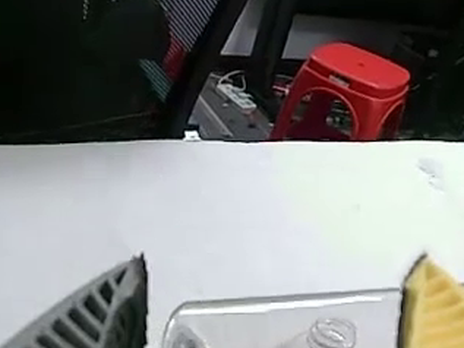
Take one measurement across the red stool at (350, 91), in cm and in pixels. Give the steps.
Actual size ≈ 30.9 cm
Endpoints: (289, 91), (407, 91)
Size in the image = 407 - 289 = 118 px
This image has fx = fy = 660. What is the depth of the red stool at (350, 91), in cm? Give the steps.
Distance = focal length · actual size / size in the image = 660 · 30.9 / 118 = 172.8 cm
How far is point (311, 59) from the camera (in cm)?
174.2
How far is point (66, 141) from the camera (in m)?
0.718
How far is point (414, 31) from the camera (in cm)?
228.3
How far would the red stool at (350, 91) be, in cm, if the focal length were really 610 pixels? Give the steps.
Distance = focal length · actual size / size in the image = 610 · 30.9 / 118 = 159.7 cm
